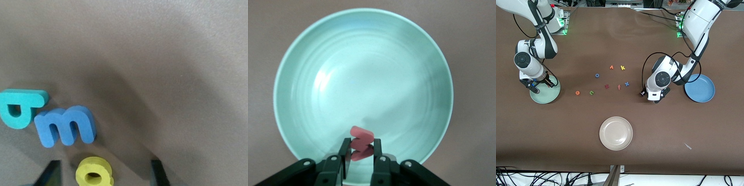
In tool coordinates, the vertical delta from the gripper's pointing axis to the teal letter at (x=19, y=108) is 4.9 cm up.
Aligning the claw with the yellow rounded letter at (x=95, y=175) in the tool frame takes 0.7 cm left and 0.3 cm down.
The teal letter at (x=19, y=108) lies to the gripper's left.
